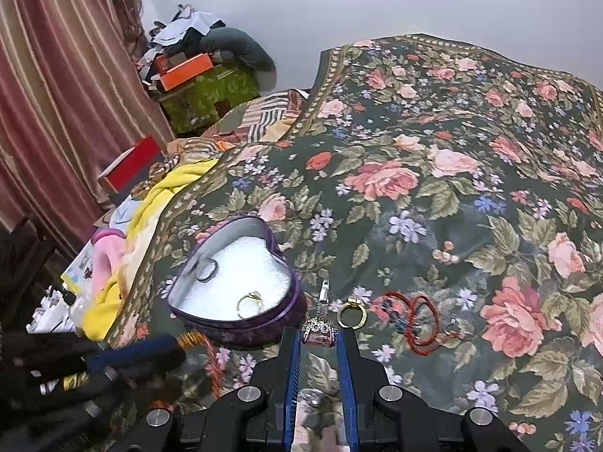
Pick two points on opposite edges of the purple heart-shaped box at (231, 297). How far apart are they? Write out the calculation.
True size ≈ 8.3 cm
Edge pixels: (192, 327), (284, 258)
Apparent size = √((284 − 192)² + (327 − 258)²) = 115 px
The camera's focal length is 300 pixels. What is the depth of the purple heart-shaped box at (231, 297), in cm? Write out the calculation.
Depth = focal length × true size / apparent size = 300 × 8.3 / 115 = 21.7 cm
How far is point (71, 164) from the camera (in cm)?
117.5
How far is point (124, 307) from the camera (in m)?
0.325
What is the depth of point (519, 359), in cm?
14.0
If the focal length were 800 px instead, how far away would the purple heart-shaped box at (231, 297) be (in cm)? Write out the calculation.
Depth = focal length × true size / apparent size = 800 × 8.3 / 115 = 57.7 cm
